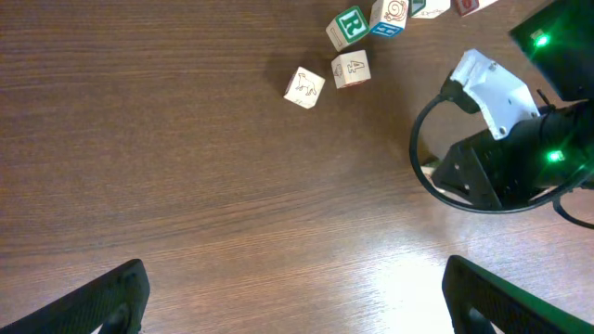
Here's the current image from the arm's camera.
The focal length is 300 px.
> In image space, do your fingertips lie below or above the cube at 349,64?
below
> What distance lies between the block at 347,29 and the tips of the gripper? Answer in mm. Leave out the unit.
281
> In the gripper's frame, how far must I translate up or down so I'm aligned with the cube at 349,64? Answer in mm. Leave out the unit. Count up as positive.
31
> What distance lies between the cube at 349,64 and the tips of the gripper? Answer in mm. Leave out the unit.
263
